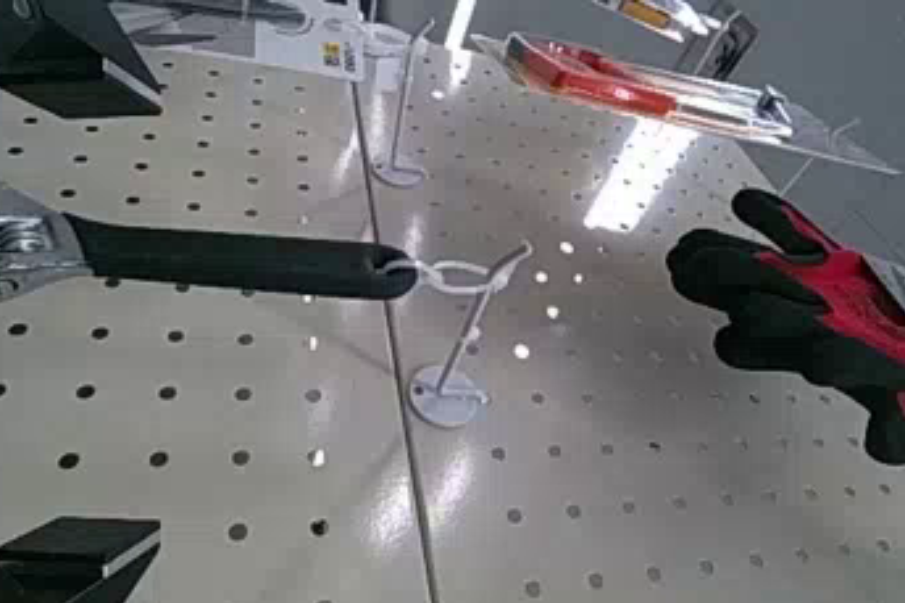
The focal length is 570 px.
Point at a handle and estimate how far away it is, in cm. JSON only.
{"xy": [219, 259], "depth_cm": 16.7}
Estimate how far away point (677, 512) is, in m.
0.27
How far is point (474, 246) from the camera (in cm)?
34.9
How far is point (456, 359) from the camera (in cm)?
24.2
